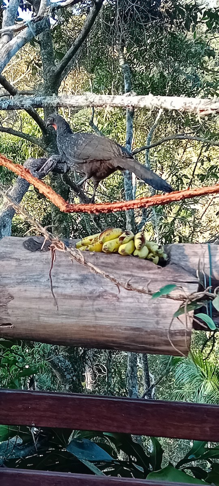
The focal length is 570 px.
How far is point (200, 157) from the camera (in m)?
3.61
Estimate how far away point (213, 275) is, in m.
2.20
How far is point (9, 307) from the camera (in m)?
2.19
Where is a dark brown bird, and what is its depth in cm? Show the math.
Pixel: (97, 157)
Endpoints: (46, 126), (172, 190)
Apparent size = √((172 - 46)² + (190 - 126)²) = 141 px
Physical size ≈ 64.0 cm
Depth = focal length × physical size / apparent size = 570 × 64.0 / 141 = 258.7 cm
